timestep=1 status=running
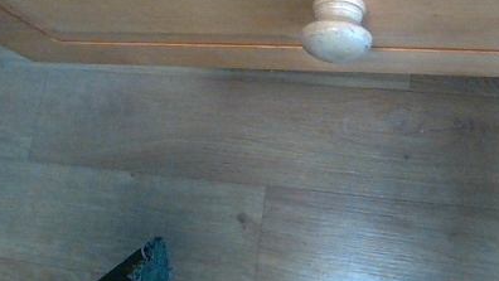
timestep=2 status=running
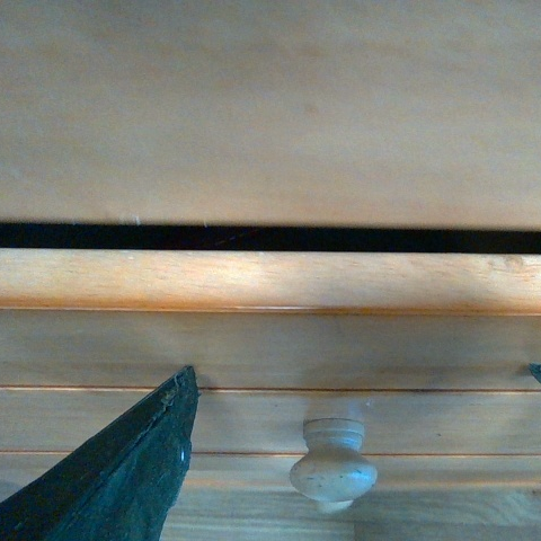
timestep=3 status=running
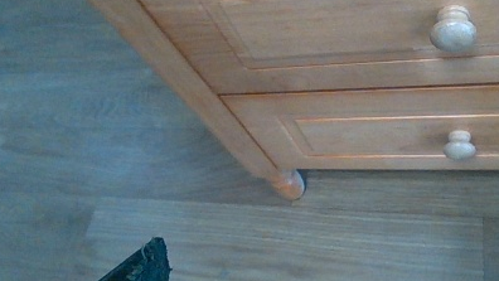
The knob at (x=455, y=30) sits 19 centimeters from the gripper's fingertips.
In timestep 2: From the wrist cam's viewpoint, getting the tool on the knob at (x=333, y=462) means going down.
